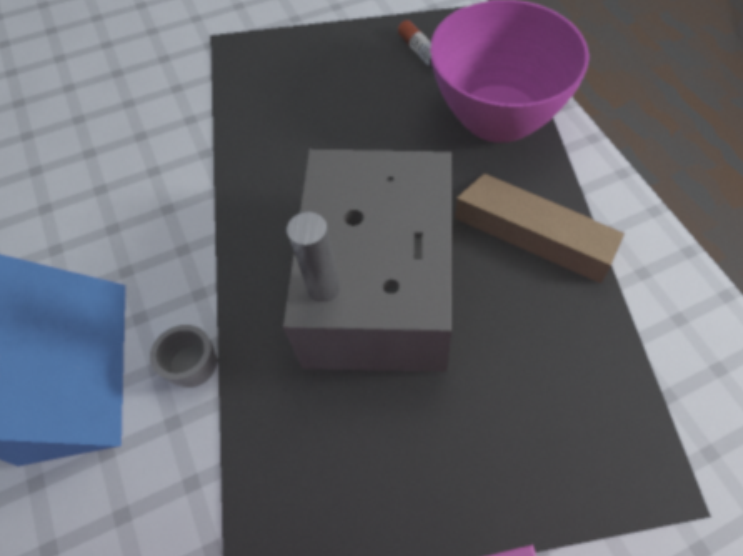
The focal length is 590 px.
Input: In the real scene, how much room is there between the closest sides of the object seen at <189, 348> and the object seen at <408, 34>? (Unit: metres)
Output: 0.289 m.
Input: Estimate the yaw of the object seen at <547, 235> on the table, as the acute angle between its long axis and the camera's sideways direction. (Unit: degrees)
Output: 31°.
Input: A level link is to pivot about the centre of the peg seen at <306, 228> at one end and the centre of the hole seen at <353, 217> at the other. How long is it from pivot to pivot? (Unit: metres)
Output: 0.051 m.
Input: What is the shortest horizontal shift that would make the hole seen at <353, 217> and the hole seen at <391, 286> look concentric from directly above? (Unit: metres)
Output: 0.053 m.
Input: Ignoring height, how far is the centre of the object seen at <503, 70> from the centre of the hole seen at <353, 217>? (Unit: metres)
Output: 0.179 m.
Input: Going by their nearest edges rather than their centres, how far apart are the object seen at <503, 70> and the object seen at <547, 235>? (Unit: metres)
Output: 0.028 m.
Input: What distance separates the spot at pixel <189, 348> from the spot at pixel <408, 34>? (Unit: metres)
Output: 0.319 m.
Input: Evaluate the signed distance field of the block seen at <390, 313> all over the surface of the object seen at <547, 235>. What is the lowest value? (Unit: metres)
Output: 0.006 m.
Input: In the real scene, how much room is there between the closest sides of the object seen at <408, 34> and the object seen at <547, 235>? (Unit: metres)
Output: 0.119 m.
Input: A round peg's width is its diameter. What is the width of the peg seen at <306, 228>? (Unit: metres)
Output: 0.019 m.
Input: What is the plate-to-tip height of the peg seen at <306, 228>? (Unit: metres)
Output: 0.057 m.
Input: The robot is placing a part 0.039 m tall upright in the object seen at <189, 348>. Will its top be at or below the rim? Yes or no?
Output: No.
